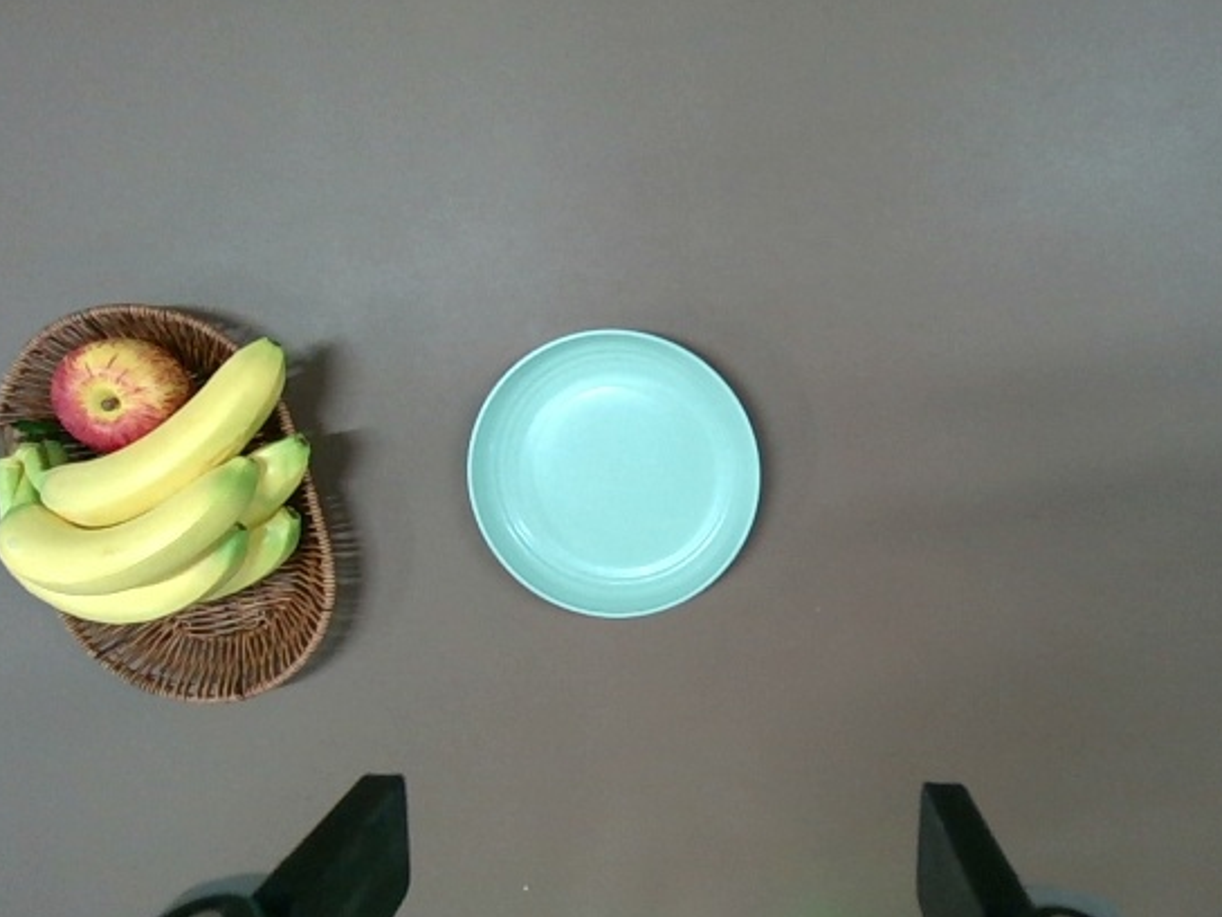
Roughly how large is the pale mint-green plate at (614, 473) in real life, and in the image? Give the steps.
Real size ≈ 19.7 cm
Edge pixels: (468, 474), (758, 474)
Apparent size = 758 - 468 = 290 px
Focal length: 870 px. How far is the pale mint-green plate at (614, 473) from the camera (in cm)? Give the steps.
Depth = focal length · real size / apparent size = 870 · 19.7 / 290 = 59.1 cm
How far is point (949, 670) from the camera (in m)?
0.646
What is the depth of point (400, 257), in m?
0.581
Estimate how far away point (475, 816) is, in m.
0.672
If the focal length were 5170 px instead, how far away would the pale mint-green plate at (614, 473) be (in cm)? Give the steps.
Depth = focal length · real size / apparent size = 5170 · 19.7 / 290 = 351.2 cm
